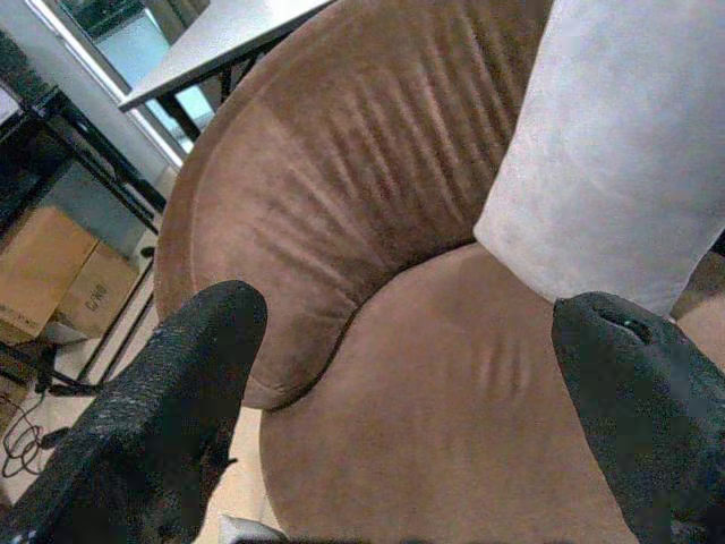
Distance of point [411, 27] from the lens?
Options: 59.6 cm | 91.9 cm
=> 59.6 cm
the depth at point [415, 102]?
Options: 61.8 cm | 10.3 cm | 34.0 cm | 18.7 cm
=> 61.8 cm
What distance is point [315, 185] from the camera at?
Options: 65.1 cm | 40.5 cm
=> 65.1 cm
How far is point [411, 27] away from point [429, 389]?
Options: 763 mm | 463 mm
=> 463 mm
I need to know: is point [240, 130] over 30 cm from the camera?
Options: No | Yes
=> Yes
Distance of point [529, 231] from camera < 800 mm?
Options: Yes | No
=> Yes
